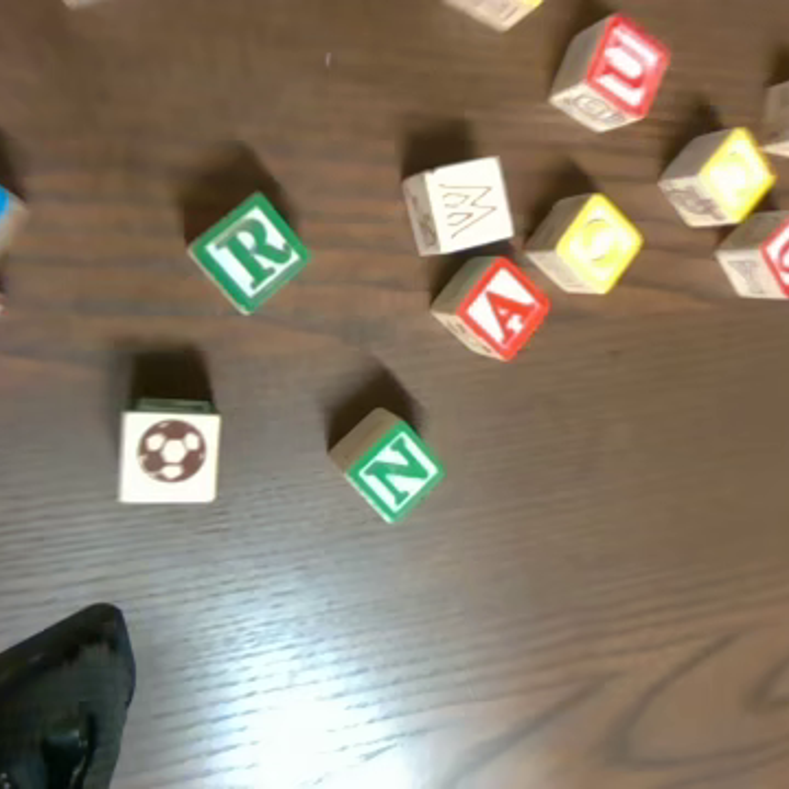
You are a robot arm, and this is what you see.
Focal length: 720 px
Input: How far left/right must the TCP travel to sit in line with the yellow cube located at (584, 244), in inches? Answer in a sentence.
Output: To be in line with the yellow cube located at (584, 244), the fingertips should slide 1.8 in right.
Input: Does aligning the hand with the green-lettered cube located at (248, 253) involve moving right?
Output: No.
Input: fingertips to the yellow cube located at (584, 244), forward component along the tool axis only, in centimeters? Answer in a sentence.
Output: Projected onto the approach axis, the distance from the fingertips to the yellow cube located at (584, 244) comes to 20.9 cm.
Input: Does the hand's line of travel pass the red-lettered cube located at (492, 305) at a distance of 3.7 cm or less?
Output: Yes.
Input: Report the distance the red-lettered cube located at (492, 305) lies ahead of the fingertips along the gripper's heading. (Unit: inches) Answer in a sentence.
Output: Projected onto the approach axis, the distance from the fingertips to the red-lettered cube located at (492, 305) comes to 7.4 in.
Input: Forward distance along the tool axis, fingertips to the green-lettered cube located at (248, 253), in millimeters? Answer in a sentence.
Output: In the pointing direction, the distance still to close between the jaws and the green-lettered cube located at (248, 253) is 161 mm.
